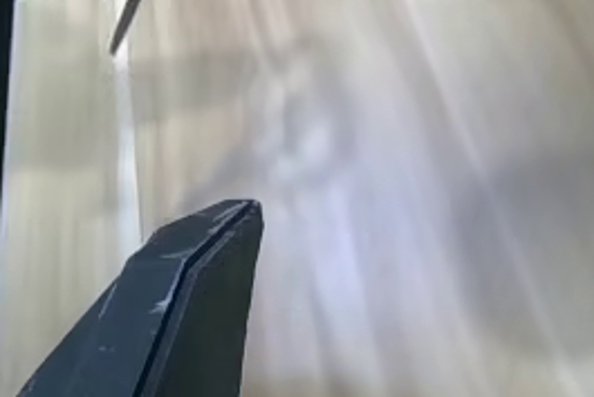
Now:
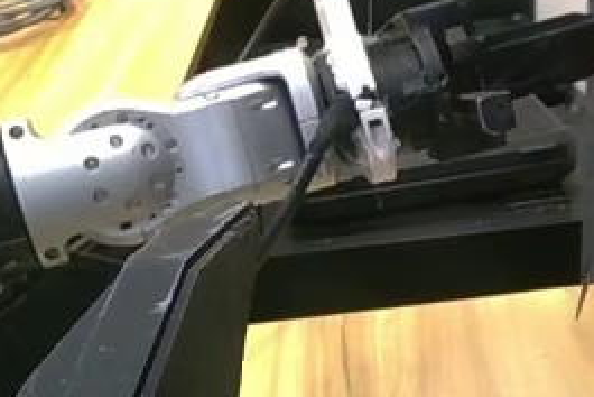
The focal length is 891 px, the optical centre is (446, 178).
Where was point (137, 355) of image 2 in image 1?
on the gripper
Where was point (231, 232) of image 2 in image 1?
on the gripper
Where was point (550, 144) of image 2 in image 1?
out of view
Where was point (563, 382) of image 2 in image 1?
out of view
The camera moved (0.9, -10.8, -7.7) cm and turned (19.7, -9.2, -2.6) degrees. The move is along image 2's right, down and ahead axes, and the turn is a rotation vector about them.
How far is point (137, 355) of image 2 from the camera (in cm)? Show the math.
Match in image 1: it moves with the camera, so can't triangulate
Estimated depth ≈ 8.5 cm
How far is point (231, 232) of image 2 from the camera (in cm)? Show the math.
Match in image 1: it moves with the camera, so can't triangulate
Estimated depth ≈ 11.2 cm
